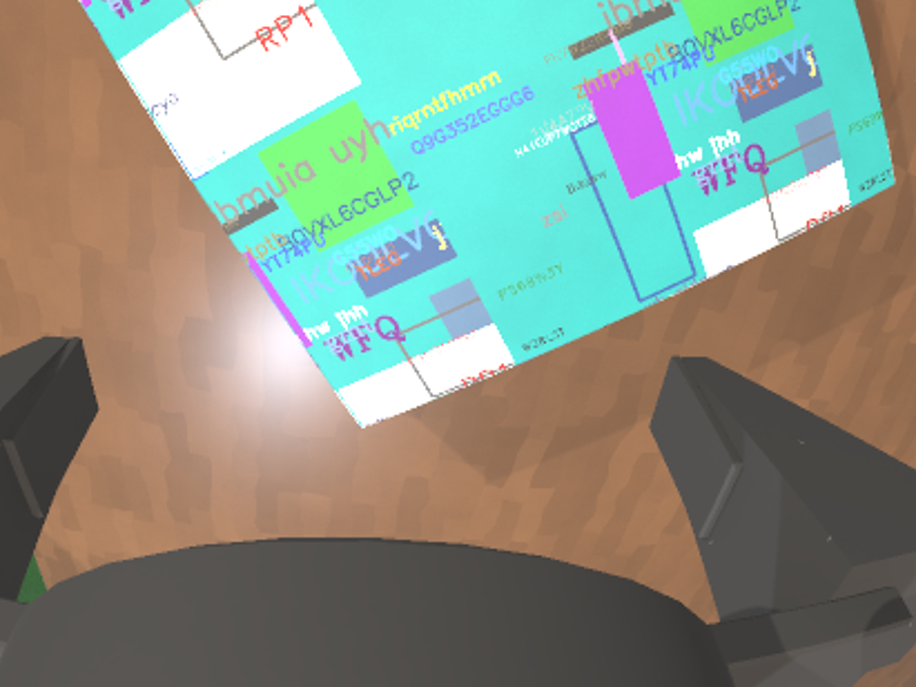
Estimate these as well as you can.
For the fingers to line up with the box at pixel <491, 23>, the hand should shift 3.0 cm right.
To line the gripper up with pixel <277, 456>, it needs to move 4.8 cm left.
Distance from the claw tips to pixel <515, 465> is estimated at 20.1 cm.
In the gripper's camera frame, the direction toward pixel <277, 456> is down.
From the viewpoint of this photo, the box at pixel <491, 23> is 17.3 cm away.
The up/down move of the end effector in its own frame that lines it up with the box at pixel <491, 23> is 4.8 cm up.
